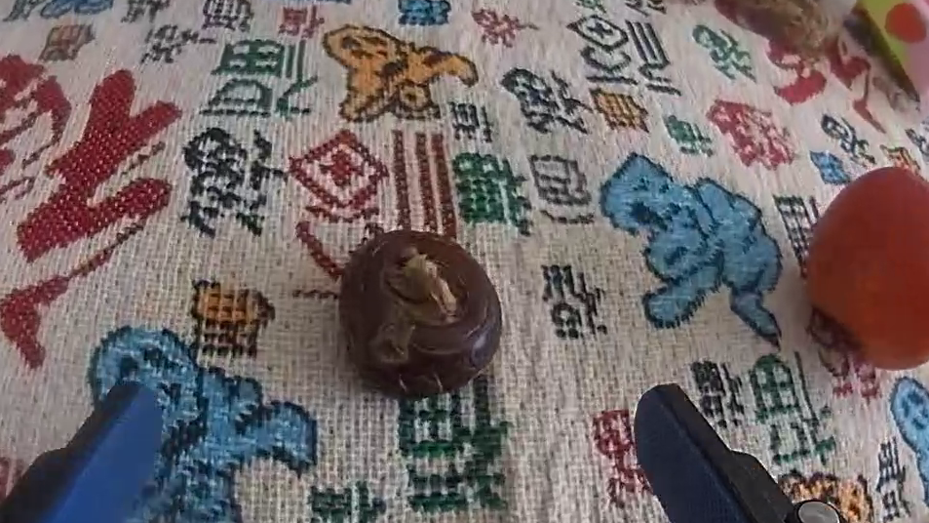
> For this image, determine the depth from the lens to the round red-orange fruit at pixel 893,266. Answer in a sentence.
The round red-orange fruit at pixel 893,266 has a depth from the camera of 13.4 cm.
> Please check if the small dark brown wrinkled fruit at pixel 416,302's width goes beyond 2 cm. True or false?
True
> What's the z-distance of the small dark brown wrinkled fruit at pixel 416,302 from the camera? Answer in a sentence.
The estimated depth of the small dark brown wrinkled fruit at pixel 416,302 from the camera is 14.2 cm.
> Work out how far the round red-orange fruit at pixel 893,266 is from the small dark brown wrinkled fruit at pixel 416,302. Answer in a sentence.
The distance separating the round red-orange fruit at pixel 893,266 and the small dark brown wrinkled fruit at pixel 416,302 is roughly 14.4 cm.
